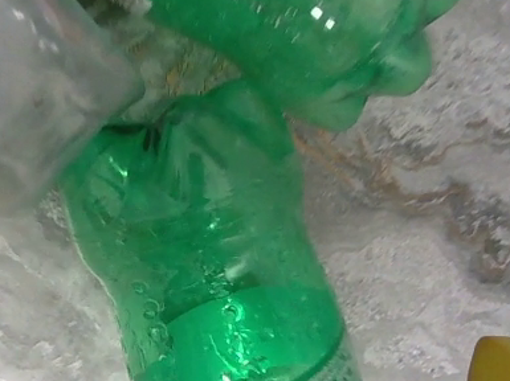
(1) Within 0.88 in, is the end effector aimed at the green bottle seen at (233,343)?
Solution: Yes.
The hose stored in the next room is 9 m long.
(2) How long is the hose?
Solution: The hose is 9 m long.
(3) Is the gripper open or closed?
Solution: It isn't clear from this photo whether the gripper is open or closed.
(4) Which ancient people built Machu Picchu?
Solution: The Inca
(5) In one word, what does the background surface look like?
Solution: Marble
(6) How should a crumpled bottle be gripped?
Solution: Gently, around its middle
